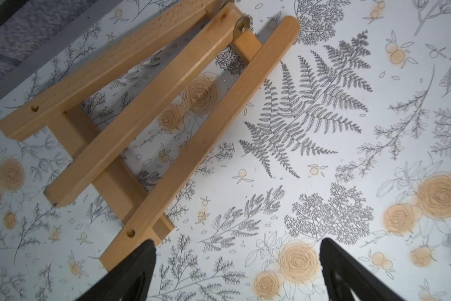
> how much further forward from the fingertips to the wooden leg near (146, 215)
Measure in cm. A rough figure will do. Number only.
5
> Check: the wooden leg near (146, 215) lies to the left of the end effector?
Yep.
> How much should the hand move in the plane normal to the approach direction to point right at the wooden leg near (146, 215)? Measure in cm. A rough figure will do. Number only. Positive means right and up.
-8, -3
